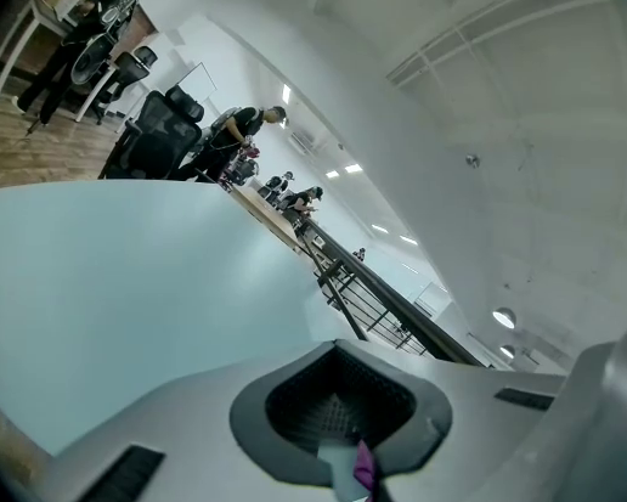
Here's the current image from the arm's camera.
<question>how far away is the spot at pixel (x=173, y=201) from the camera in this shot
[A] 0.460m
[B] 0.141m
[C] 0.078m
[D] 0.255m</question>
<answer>[A] 0.460m</answer>
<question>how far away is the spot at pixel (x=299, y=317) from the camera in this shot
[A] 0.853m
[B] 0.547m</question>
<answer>[B] 0.547m</answer>
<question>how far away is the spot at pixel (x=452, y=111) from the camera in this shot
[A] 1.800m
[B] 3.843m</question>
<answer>[A] 1.800m</answer>
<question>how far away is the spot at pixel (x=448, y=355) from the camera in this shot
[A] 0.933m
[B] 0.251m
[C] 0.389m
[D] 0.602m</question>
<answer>[C] 0.389m</answer>
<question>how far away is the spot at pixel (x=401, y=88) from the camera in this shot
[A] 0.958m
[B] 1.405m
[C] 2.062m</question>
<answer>[C] 2.062m</answer>
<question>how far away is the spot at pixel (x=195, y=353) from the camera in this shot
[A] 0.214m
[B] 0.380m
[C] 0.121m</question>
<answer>[A] 0.214m</answer>
